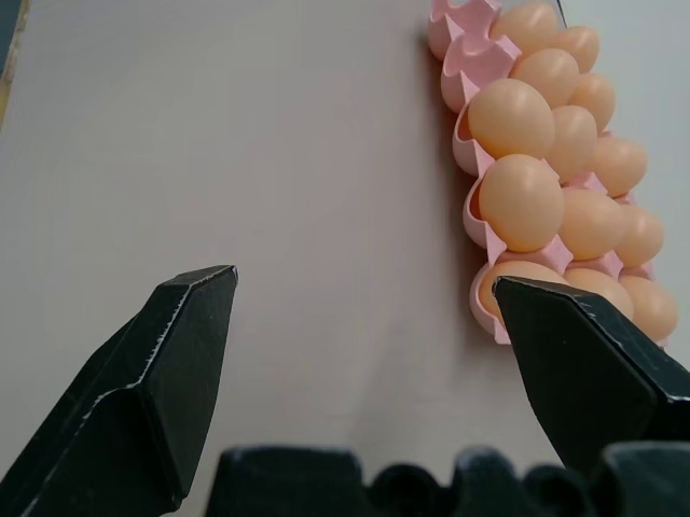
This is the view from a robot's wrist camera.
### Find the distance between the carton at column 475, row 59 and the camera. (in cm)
roughly 26.2 cm

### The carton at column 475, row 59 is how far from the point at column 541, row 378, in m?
roughly 0.236 m

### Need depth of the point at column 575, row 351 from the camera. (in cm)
roughly 7.1 cm

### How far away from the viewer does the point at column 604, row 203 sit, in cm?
roughly 22.5 cm

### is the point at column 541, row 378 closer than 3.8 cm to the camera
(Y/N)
N

